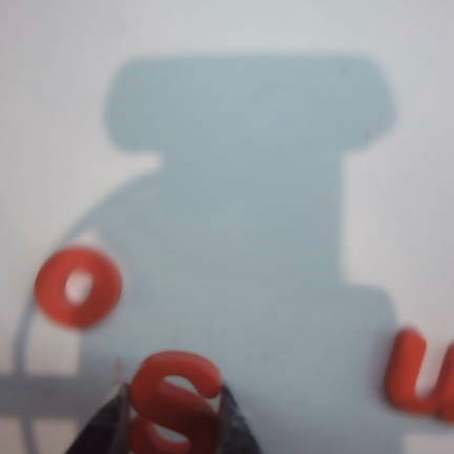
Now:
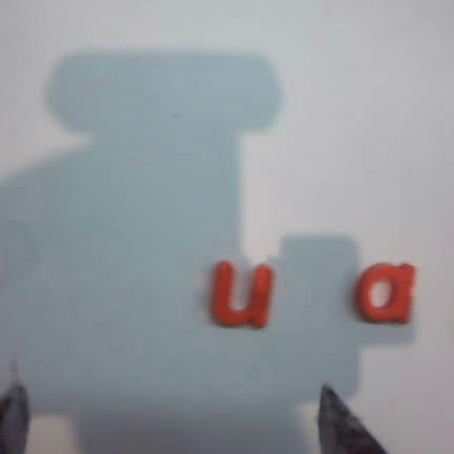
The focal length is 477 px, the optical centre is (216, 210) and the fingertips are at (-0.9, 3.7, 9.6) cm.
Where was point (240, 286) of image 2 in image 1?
[429, 365]
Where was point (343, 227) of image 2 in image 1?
out of view
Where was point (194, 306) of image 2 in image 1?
[365, 379]
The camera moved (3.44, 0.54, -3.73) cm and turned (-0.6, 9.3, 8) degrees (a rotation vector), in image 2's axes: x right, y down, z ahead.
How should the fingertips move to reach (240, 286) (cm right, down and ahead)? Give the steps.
Same point in image 1: (429, 365)
Lens distortion: small
With the camera's turn undone = (429, 365) rotated by (0.6, -9.3, -8) degrees = (359, 327)
Shift in x = 359 − 240 = 119 px
Pixels from centre = 359 − 216 = 143 px
Depth = (focal length × move right − pixels from centre × move ahead) ÷ shift = (477 × 3.44 − 143 × (-3.73)) ÷ 119 = (1640.88 − (-533.39)) ÷ 119 = 2174.27 ÷ 119 = 18.3 cm
Right of the camera = (x − centre x) × depth ÷ focal length = (240 − 216) × 18.3 ÷ 477 = 0.9 cm
Down from the camera = (y − centre y) × depth ÷ focal length = (286 − 210) × 18.3 ÷ 477 = 2.9 cm
Offset = (right, down, depth) − fingertips = (0.9, 2.9, 18.3) − (-0.9, 3.7, 9.6) = (1.8, -0.8, 8.7) cm
Between the fingers? no
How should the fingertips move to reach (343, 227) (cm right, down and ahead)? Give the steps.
Same point in image 1: out of view, so can't triangulate
Depth ≈ 18.7 cm
Right of the camera = (x − centre x) × depth ÷ focal length = (343 − 216) × 18.7 ÷ 477 = 5.0 cm
Down from the camera = (y − centre y) × depth ÷ focal length = (227 − 210) × 18.7 ÷ 477 = 0.7 cm
Offset = (right, down, depth) − fingertips = (5.0, 0.7, 18.7) − (-0.9, 3.7, 9.6) = (5.9, -3.0, 9.1) cm
Between the fingers? no
